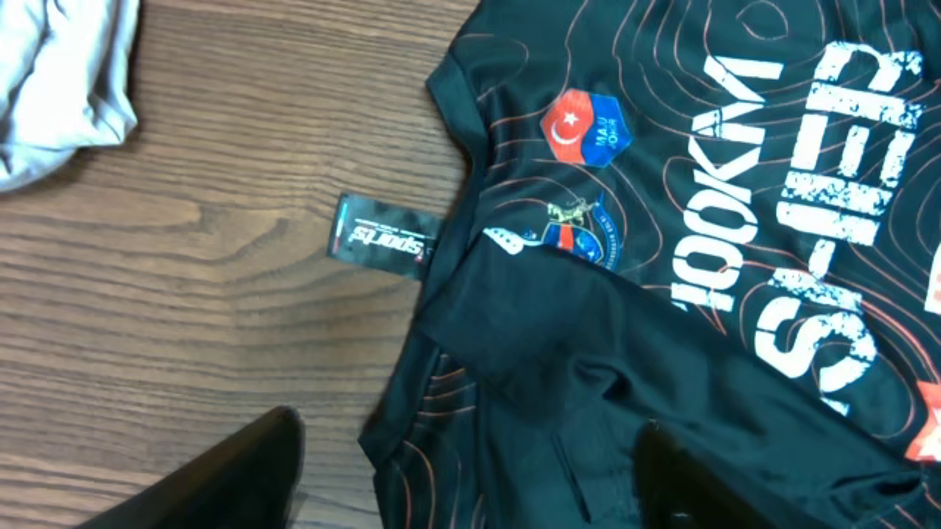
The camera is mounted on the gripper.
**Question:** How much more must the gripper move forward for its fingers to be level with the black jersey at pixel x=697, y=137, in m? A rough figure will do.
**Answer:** 0.15 metres

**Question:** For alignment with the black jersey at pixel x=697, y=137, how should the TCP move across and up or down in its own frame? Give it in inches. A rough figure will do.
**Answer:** 4 inches to the right, 1 inch up

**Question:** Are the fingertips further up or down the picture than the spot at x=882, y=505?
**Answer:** up

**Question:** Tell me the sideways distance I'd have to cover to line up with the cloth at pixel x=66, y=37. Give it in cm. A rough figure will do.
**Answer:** 16 centimetres to the left

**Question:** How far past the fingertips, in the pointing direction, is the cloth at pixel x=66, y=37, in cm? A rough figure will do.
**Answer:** 14 centimetres

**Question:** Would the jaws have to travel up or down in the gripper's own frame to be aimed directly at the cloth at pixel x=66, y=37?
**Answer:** up

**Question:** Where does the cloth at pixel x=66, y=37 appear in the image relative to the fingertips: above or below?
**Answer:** above

